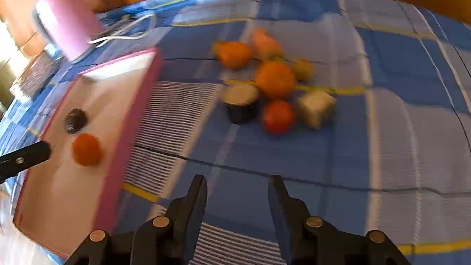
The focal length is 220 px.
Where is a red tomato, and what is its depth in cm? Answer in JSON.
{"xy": [277, 116], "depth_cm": 18.2}
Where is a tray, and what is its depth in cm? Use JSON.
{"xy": [66, 200], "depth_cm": 18.9}
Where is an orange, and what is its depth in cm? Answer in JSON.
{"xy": [86, 148], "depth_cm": 19.6}
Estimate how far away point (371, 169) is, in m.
0.149
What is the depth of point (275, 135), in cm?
19.4
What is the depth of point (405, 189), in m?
0.124
